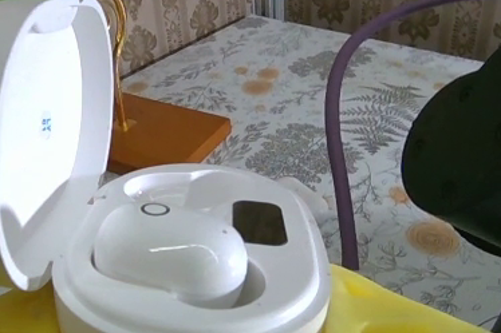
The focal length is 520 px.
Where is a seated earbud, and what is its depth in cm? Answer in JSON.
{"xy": [189, 254], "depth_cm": 6.6}
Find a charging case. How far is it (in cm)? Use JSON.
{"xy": [23, 108], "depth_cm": 8.4}
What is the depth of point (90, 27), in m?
0.098
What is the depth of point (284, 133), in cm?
57.2
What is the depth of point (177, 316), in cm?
6.0
